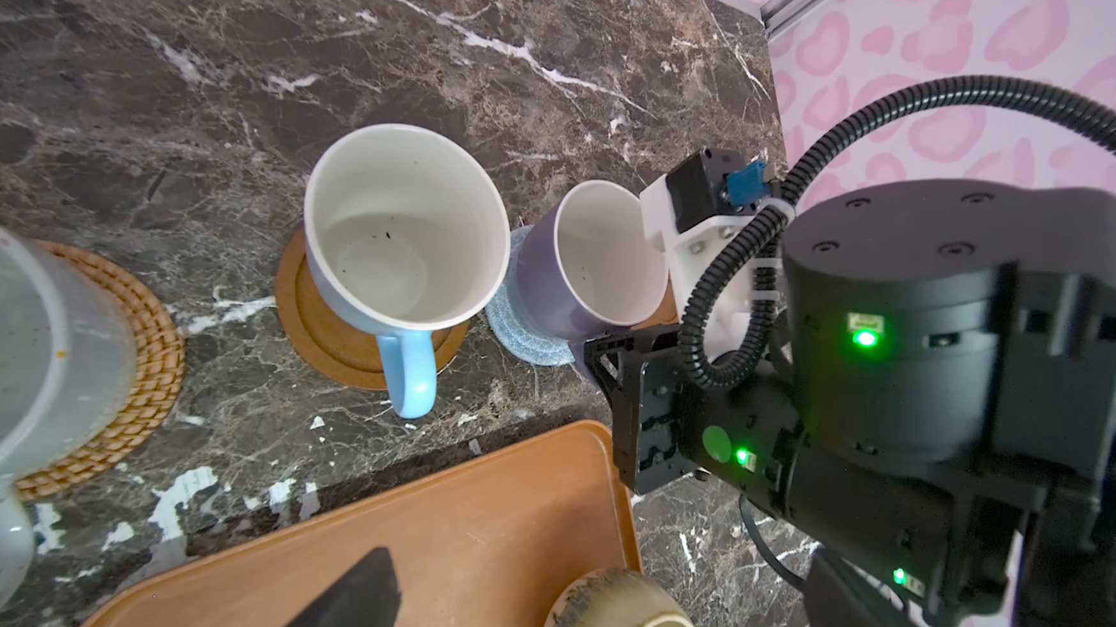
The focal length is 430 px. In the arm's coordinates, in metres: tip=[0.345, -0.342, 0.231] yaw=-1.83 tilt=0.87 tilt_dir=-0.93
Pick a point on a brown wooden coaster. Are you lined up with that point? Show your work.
Brown wooden coaster: at (338, 350)
Spot straight below the gripper: (391, 464)
Error right in the picture ≈ -0.035 m
Error up in the picture ≈ 0.063 m
Picture right, in the arm's axes = (cos(yaw), sin(yaw)) = (cos(-1.83), sin(-1.83)) = (-0.256, -0.967)
Picture up, in the arm's axes = (-sin(yaw), cos(yaw)) = (0.967, -0.256)
Move = error right × picture right + error up × picture up = -0.035 × (-0.256, -0.967) + 0.063 × (0.967, -0.256) = (0.070, 0.018) m
New position = tip + move = (0.345, -0.342) + (0.070, 0.018) = (0.415, -0.324) m
Length of the move = √(0.070² + 0.018²) = 0.072 m
Lined up (within 0.02 m)? 0.072 ≥ 0.02, so no
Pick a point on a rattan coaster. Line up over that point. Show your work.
Rattan coaster: at (160, 342)
Spot straight below the gripper: (391, 464)
Error right in the picture ≈ -0.111 m
Error up in the picture ≈ 0.063 m
Picture right, in the arm's axes = (cos(yaw), sin(yaw)) = (cos(-1.83), sin(-1.83)) = (-0.256, -0.967)
Picture up, in the arm's axes = (-sin(yaw), cos(yaw)) = (0.967, -0.256)
Move = error right × picture right + error up × picture up = -0.111 × (-0.256, -0.967) + 0.063 × (0.967, -0.256) = (0.089, 0.091) m
New position = tip + move = (0.345, -0.342) + (0.089, 0.091) = (0.434, -0.251) m
Length of the move = √(0.089² + 0.091²) = 0.127 m
Already lined up (within 0.02 m)? 0.127 ≥ 0.02, so no
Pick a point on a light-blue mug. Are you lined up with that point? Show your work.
Light-blue mug: at (402, 207)
Spot straight below the gripper: (391, 464)
Error right in the picture ≈ -0.014 m (as if seen from straight overhead; perspective puts the point's pixel right of the landing spot)
Error up in the picture ≈ 0.138 m
Picture right, in the arm's axes = (cos(yaw), sin(yaw)) = (cos(-1.83), sin(-1.83)) = (-0.256, -0.967)
Picture up, in the arm's axes = (-sin(yaw), cos(yaw)) = (0.967, -0.256)
Move = error right × picture right + error up × picture up = -0.014 × (-0.256, -0.967) + 0.138 × (0.967, -0.256) = (0.137, -0.022) m
New position = tip + move = (0.345, -0.342) + (0.137, -0.022) = (0.482, -0.364) m
Length of the move = √(0.137² + (-0.022)²) = 0.139 m
Lined up (within 0.02 m)? 0.139 ≥ 0.02, so no
